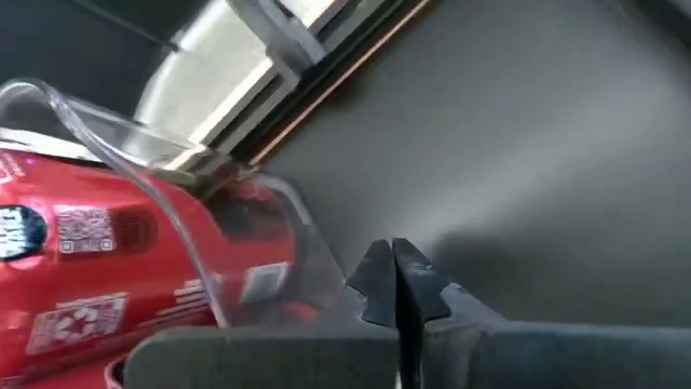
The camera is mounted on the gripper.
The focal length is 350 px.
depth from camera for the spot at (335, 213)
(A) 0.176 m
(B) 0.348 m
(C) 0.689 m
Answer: A
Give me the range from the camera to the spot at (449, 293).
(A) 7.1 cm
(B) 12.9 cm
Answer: A
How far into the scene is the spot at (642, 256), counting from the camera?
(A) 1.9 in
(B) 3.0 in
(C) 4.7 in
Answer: C
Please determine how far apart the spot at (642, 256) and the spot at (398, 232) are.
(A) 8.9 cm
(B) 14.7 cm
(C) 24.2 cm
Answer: A
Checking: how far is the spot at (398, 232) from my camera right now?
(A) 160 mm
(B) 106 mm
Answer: A
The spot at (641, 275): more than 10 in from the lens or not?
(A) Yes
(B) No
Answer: B
